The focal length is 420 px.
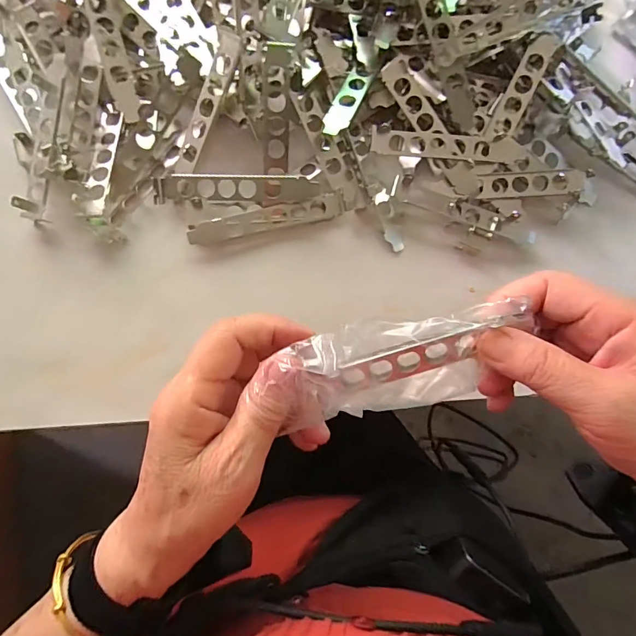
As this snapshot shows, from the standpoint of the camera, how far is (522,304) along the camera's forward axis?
0.222 m

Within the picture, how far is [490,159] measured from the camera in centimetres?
32.9

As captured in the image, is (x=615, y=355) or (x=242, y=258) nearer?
(x=615, y=355)

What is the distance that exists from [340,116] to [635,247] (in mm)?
264

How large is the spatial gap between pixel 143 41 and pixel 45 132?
104 mm

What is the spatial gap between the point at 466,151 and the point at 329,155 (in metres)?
0.105

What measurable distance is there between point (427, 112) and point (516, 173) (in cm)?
8.4

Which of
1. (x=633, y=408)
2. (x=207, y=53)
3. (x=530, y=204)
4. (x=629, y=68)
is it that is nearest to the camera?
(x=633, y=408)

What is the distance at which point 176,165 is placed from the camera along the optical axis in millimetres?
323

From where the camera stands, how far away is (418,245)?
339mm

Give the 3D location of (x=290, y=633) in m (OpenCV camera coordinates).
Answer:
(-0.013, 0.153, 0.206)

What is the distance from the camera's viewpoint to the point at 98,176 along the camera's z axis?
314 millimetres

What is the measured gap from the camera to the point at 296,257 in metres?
0.330

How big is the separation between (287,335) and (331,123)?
160 millimetres

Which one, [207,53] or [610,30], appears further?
[610,30]

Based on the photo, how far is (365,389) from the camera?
9.00 inches

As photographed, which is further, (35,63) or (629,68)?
(629,68)

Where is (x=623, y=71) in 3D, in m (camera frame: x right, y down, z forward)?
(0.269, -0.217, 0.373)

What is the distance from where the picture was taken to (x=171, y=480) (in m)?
0.205

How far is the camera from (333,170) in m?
0.333

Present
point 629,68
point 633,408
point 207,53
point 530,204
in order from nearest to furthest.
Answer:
1. point 633,408
2. point 207,53
3. point 530,204
4. point 629,68

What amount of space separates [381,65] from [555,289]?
21.7 cm

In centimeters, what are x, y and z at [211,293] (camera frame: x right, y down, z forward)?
(-8.1, -1.9, 32.3)
